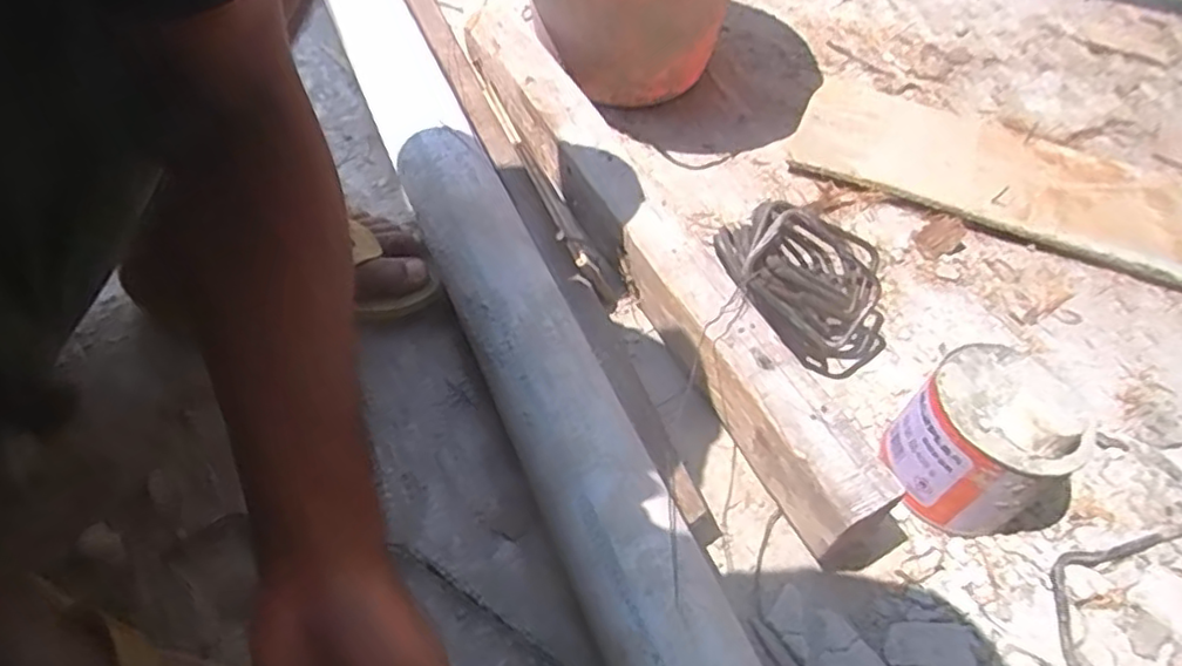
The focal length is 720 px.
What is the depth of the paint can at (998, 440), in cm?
48.1
